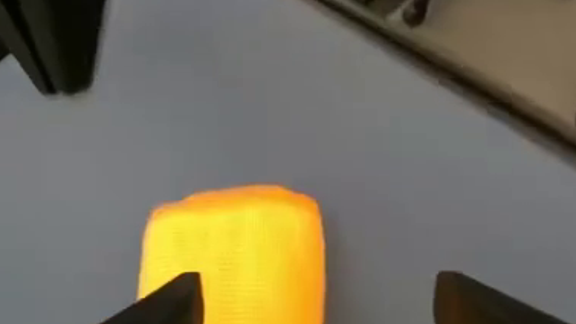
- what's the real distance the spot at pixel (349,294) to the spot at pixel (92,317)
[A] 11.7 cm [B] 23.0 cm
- A
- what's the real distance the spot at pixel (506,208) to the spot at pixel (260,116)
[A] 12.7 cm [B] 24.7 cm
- A
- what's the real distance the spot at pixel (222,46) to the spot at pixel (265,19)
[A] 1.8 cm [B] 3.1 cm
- B
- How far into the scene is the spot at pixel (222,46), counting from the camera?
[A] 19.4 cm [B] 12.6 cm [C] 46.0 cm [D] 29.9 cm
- D
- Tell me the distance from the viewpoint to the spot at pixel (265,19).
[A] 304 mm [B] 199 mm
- A
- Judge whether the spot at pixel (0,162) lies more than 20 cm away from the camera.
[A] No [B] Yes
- B
